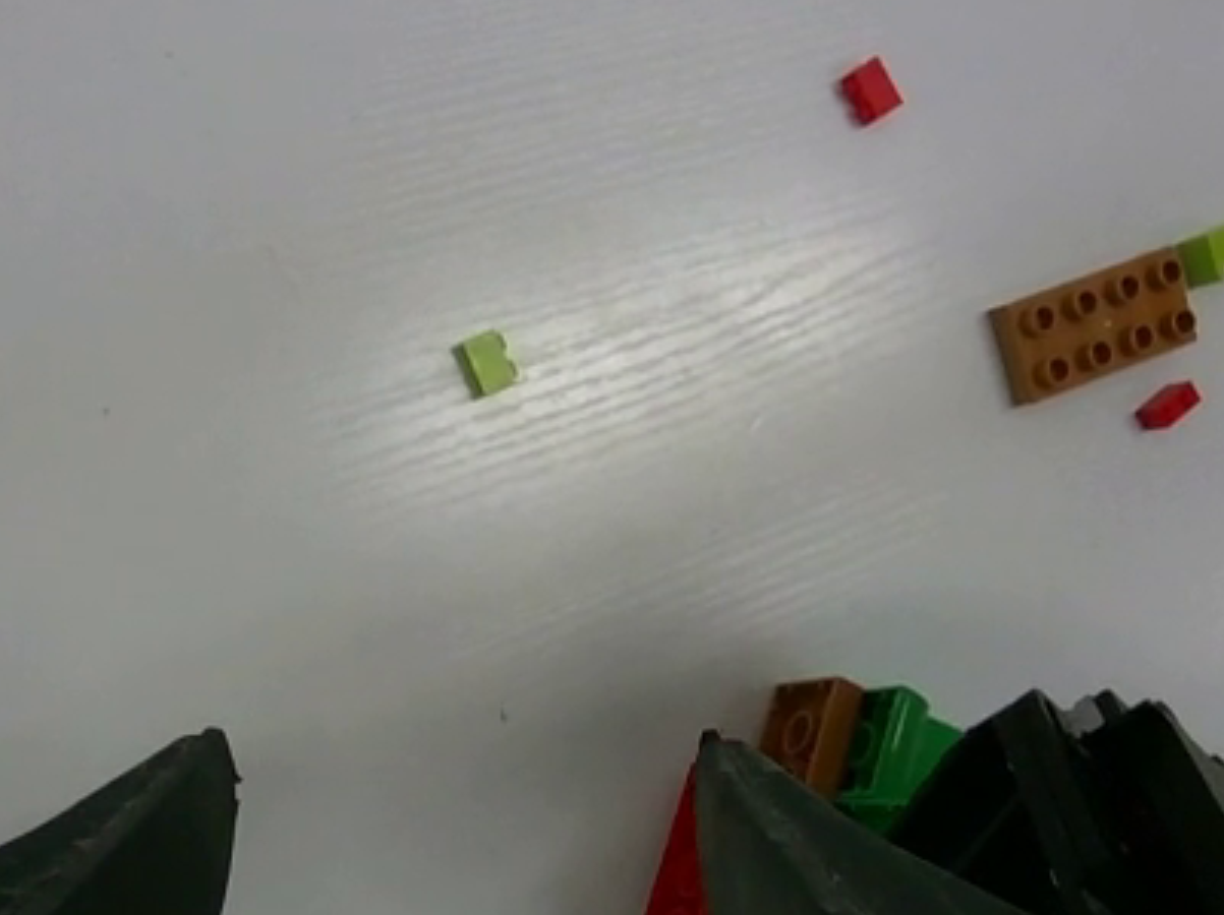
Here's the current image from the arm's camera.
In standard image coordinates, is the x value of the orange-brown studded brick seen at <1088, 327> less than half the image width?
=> no
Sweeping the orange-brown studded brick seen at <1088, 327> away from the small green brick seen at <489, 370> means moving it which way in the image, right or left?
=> right
